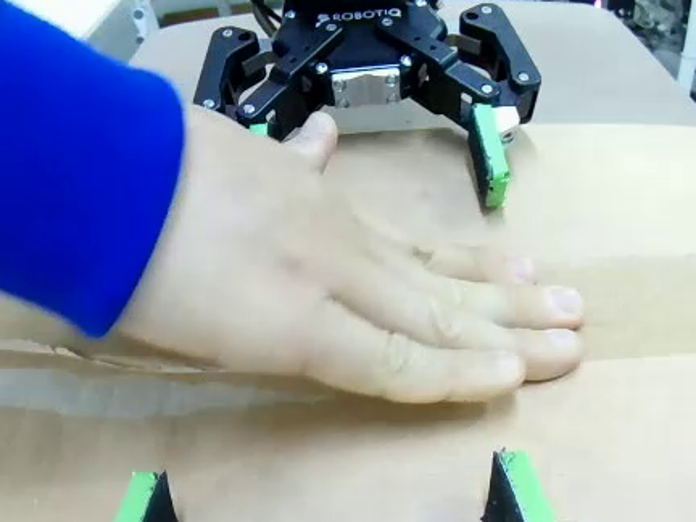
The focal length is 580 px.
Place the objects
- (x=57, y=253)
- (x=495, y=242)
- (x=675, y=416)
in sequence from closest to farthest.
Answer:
(x=57, y=253)
(x=675, y=416)
(x=495, y=242)

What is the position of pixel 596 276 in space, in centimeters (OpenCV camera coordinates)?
(9.2, 0.5, 20.3)

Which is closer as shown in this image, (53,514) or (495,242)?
(53,514)

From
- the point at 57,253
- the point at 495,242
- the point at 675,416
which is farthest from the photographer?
the point at 495,242

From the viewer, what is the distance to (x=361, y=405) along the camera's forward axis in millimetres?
165

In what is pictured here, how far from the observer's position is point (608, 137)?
10.36 inches

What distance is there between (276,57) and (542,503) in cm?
22.0

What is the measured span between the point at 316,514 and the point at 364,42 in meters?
0.197

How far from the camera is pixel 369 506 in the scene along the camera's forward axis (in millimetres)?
136

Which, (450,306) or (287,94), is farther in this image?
(287,94)

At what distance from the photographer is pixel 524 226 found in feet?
0.738

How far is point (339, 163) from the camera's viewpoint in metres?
0.267

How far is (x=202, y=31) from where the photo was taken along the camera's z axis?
2.169 ft

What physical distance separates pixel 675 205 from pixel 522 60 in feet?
0.295

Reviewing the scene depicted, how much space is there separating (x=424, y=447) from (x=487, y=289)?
0.058m

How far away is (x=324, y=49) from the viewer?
9.61 inches

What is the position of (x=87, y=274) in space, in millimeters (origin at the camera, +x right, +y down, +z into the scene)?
(-60, 3, 125)

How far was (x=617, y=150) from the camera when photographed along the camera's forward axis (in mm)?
255

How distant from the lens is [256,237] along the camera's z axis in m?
0.144

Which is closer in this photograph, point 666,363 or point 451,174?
point 666,363

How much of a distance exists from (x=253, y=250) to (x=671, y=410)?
0.126 metres

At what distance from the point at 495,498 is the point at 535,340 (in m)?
0.064

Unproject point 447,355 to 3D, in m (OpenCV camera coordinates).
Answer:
(0.028, 0.026, 0.162)
